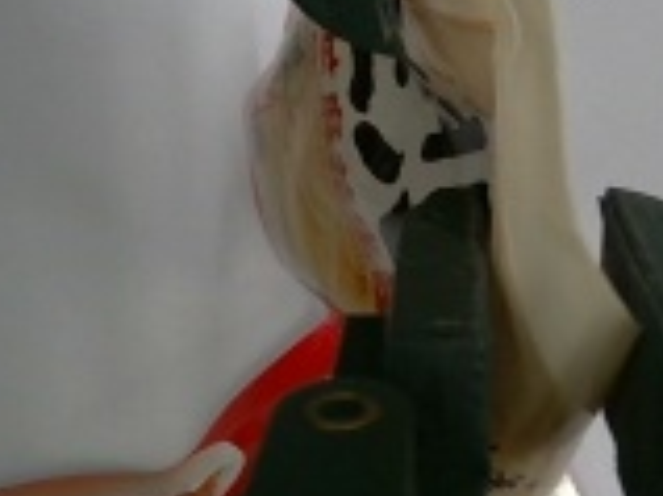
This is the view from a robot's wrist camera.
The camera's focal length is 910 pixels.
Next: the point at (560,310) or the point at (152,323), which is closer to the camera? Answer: The point at (560,310).
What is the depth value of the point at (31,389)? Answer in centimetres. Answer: 24.5 centimeters.
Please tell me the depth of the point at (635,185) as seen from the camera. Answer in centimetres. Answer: 26.1 centimeters.
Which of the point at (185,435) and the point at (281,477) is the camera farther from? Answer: The point at (185,435).
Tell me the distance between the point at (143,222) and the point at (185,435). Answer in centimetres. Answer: 5.7 centimeters.
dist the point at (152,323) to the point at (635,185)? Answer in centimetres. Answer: 14.3 centimeters.
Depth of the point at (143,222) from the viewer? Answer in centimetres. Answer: 25.1 centimeters.
